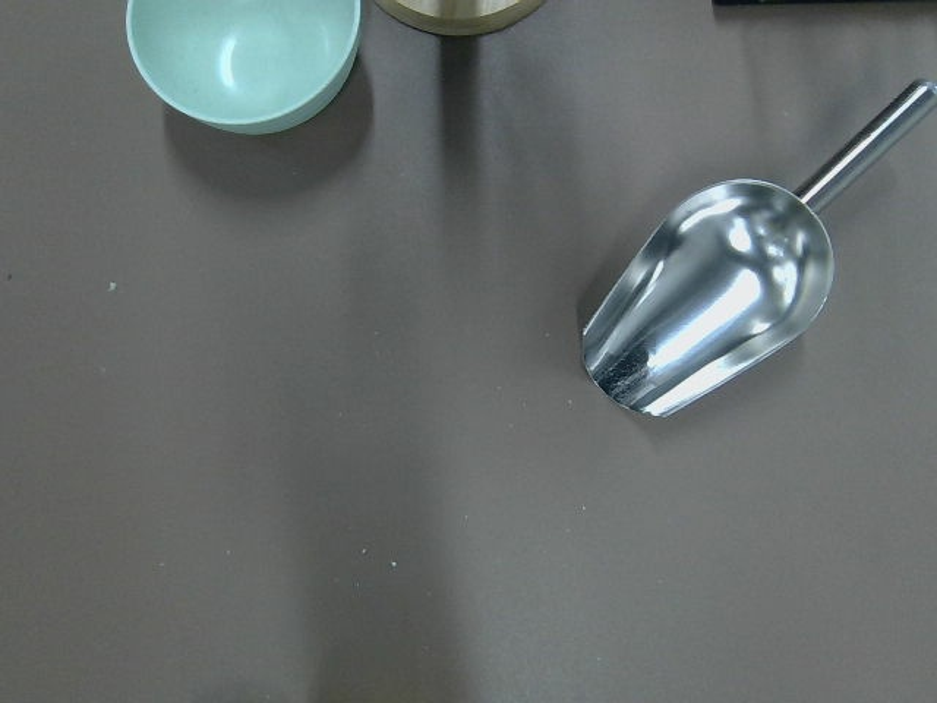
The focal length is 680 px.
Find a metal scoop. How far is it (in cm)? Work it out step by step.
Pixel: (729, 279)
Endpoints: (731, 181), (817, 313)
Size in pixels = √((817 - 731)² + (313 - 181)²) = 158 px
Real size ≈ 8.8 cm
Distance = focal length × real size / size in pixels = 680 × 8.8 / 158 = 37.9 cm
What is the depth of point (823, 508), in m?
0.40
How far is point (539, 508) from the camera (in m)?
0.40
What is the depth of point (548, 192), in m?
0.42
